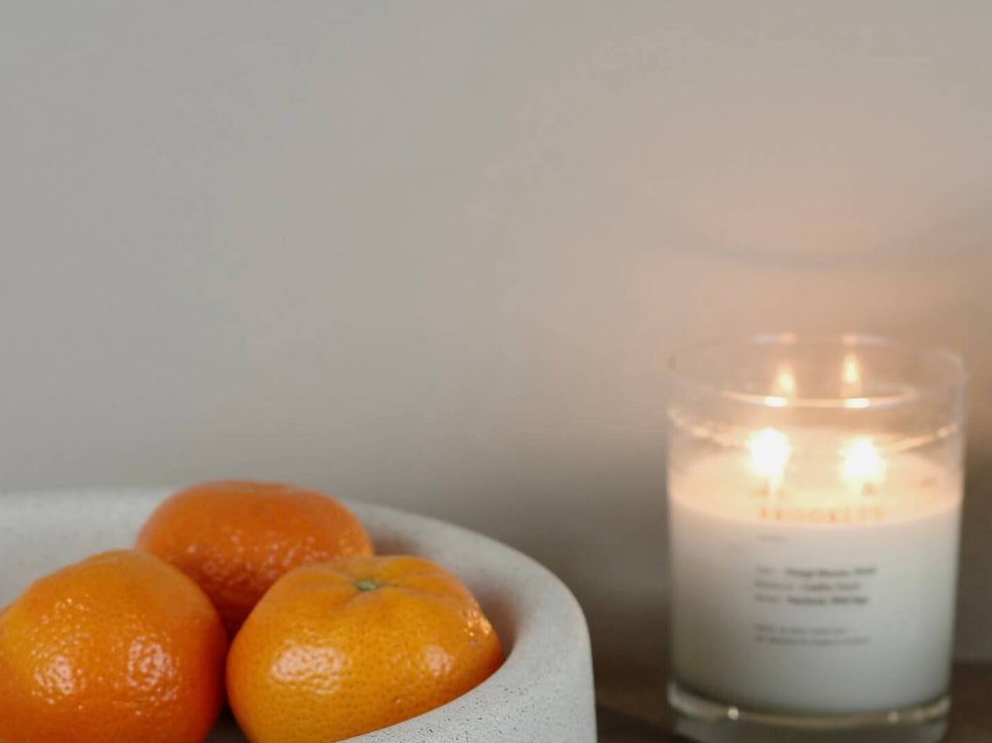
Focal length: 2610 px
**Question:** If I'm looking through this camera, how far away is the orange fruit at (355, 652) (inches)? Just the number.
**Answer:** 22.4

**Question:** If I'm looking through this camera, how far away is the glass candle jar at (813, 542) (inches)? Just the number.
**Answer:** 26.1

